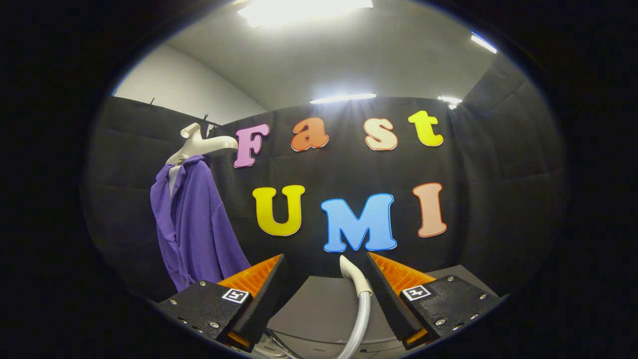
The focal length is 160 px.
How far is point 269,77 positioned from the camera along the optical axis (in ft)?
6.700

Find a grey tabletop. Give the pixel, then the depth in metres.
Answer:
(319, 304), 0.295 metres

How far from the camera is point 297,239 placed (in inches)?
30.79

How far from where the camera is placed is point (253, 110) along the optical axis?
2647 mm

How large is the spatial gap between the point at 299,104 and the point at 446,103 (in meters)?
0.982

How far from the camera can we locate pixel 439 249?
1.897 ft

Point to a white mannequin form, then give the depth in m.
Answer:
[199, 144], 0.339 m

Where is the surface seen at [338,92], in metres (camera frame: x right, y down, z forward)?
(0.254, -1.989, 2.582)

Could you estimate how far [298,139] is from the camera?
3.038ft

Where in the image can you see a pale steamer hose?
(363, 309)

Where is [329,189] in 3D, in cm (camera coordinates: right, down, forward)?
(2.5, 2.1, 80.5)

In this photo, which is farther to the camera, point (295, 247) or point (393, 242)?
point (295, 247)

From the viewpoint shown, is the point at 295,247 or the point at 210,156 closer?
the point at 210,156

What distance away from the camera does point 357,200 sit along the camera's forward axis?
2.466 feet

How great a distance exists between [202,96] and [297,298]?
8.444 ft

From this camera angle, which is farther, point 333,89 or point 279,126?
point 333,89

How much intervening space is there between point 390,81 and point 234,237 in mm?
3027

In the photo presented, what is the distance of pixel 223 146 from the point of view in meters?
0.324

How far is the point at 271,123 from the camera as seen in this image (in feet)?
3.206

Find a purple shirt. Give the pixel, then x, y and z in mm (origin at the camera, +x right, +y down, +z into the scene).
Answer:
(192, 224), at (-285, 95, 256)

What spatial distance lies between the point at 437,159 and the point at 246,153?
1.110m
